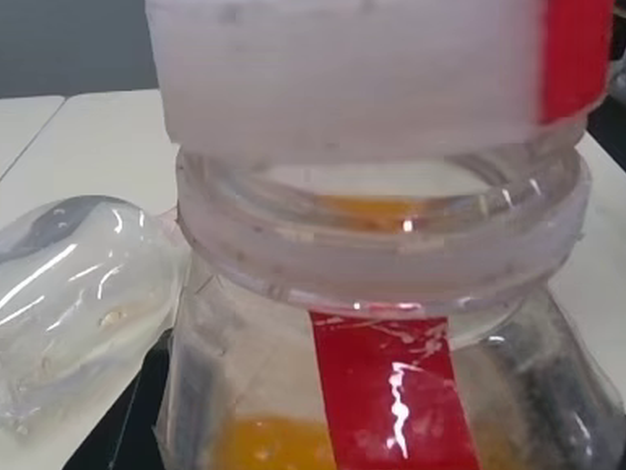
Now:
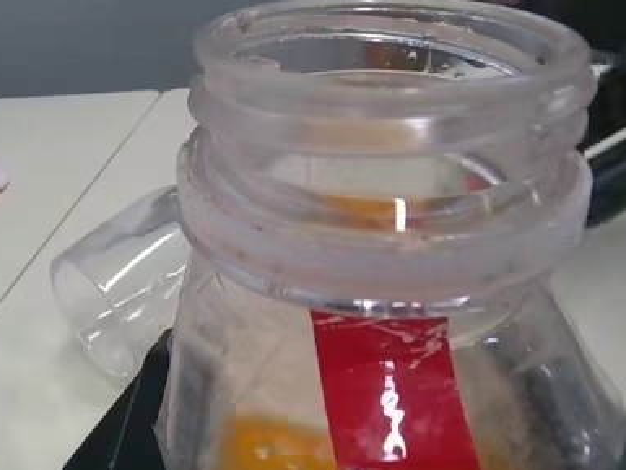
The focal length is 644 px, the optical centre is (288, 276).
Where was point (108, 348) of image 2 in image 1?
out of view
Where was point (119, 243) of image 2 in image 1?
out of view
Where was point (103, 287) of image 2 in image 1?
out of view
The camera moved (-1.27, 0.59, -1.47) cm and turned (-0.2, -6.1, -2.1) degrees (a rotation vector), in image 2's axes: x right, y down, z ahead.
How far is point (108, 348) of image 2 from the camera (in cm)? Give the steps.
In image 1: out of view, so can't triangulate
Depth ≈ 25.5 cm
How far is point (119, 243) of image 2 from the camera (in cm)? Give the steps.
In image 1: out of view, so can't triangulate
Depth ≈ 25.1 cm
